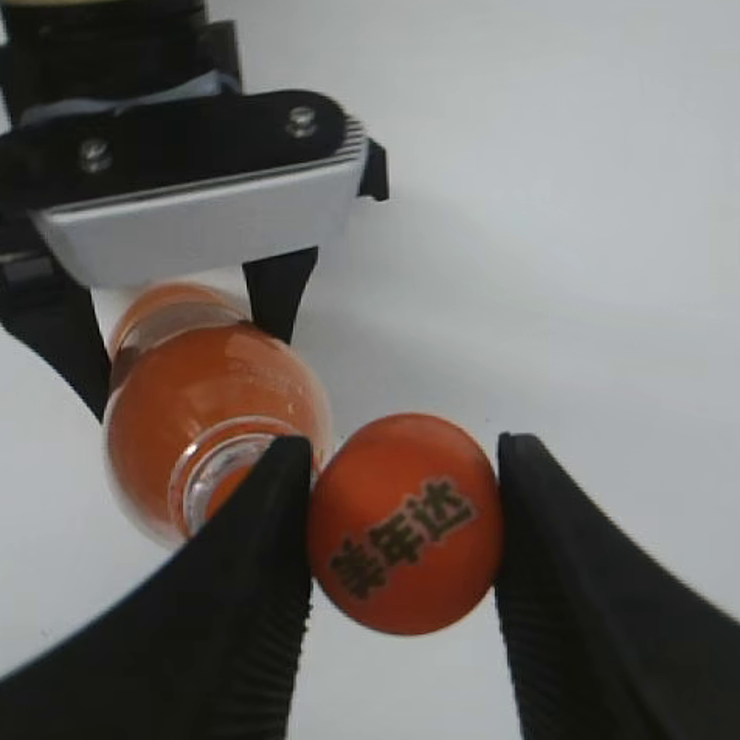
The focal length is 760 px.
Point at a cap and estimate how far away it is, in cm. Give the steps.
Location: (407, 523)
Opposite edges: (405, 413), (405, 635)
Apparent span = 635 - 413 = 222 px
True span: about 3.1 cm
Distance = focal length * true span / apparent span = 760 * 3.1 / 222 = 10.6 cm
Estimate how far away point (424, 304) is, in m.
0.406
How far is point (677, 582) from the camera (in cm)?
8.0
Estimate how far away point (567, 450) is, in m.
0.446
